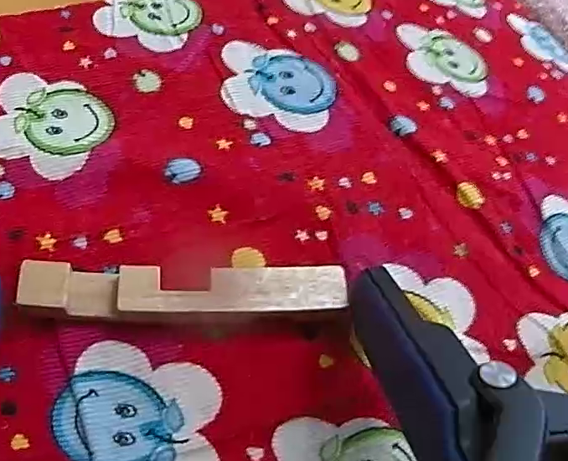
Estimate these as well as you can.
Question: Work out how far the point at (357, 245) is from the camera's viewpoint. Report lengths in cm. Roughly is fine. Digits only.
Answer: 14

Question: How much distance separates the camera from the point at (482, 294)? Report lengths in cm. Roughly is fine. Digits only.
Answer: 14

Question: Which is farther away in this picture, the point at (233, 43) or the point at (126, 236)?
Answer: point at (233, 43)

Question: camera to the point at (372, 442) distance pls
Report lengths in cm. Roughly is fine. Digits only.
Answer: 12

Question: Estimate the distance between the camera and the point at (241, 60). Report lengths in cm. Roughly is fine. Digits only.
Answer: 16

